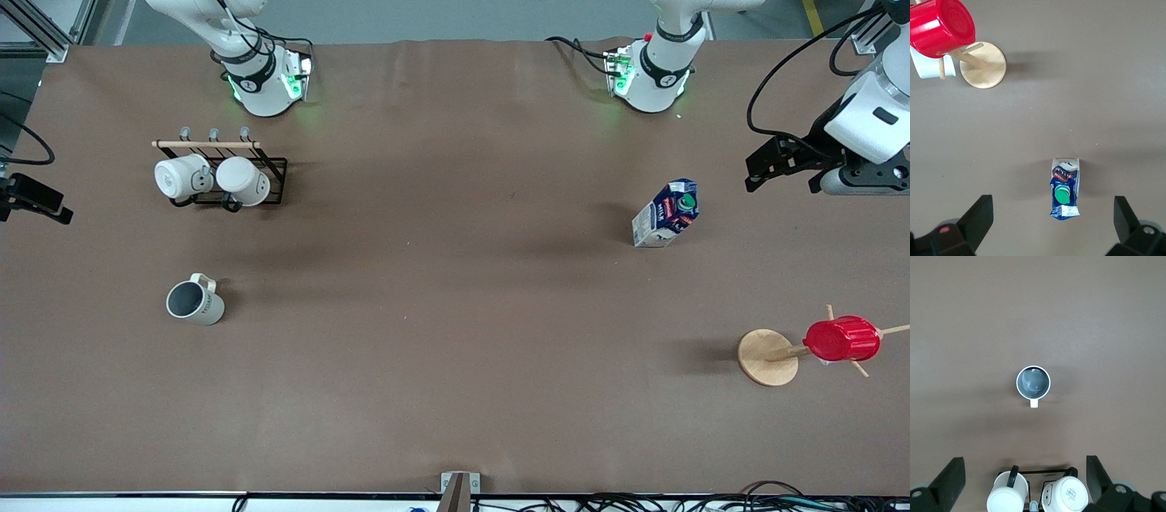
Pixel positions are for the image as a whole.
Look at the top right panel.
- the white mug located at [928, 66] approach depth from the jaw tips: 0.252 metres
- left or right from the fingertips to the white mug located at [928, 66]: left
